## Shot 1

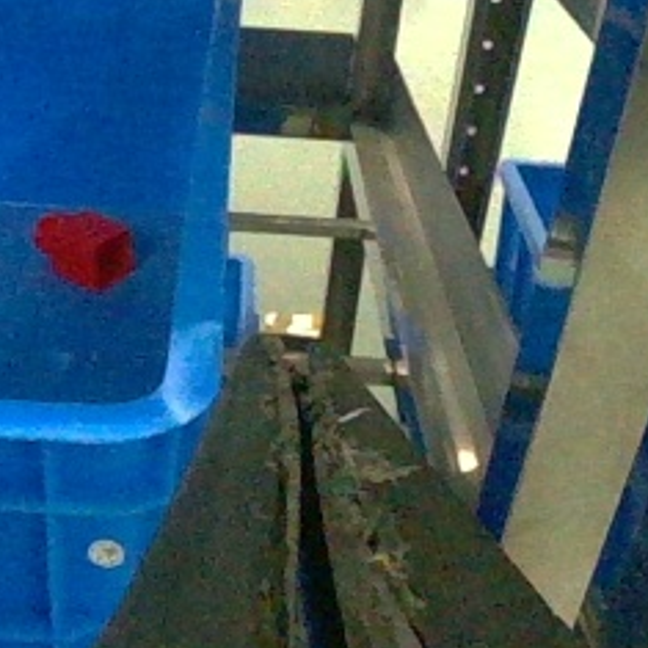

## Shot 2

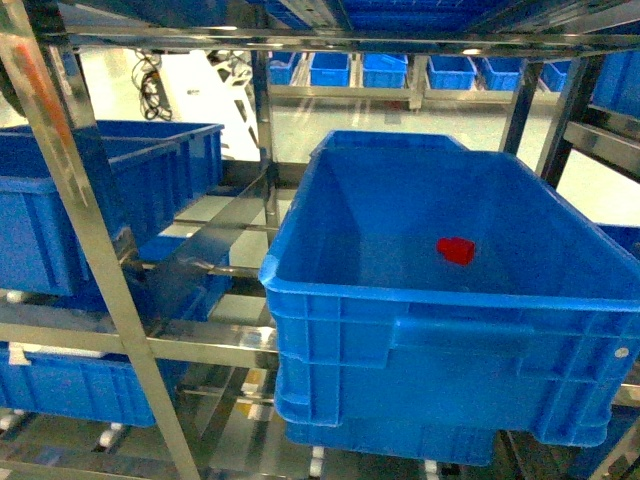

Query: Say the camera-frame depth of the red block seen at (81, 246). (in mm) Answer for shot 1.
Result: 640
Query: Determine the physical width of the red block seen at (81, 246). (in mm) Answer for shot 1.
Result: 58
